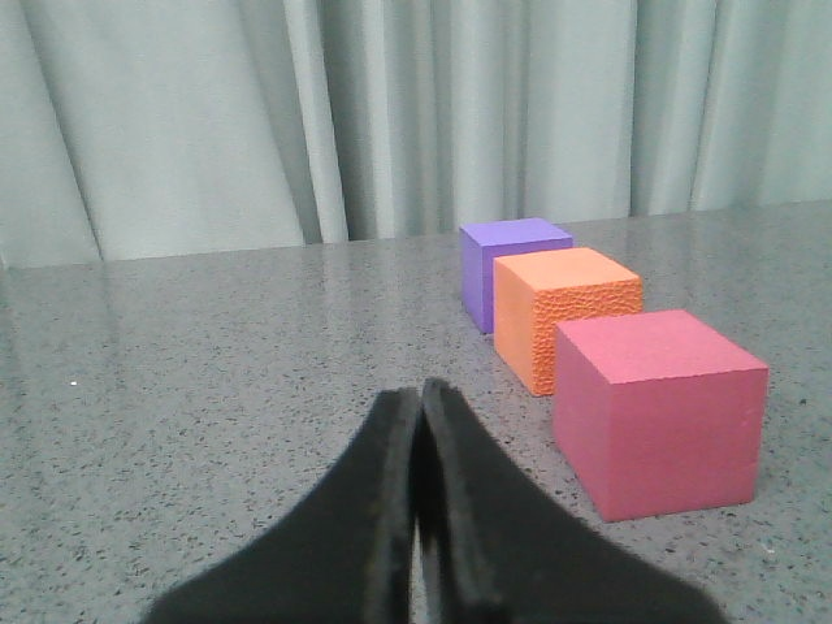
Query: Camera-to-purple block range?
Result: 41 centimeters
Query: If I'm looking through this camera, how far away is the cube near <657, 415>?
Result: 23 centimeters
Query: the cube near <657, 415>, width
Result: 9 centimeters
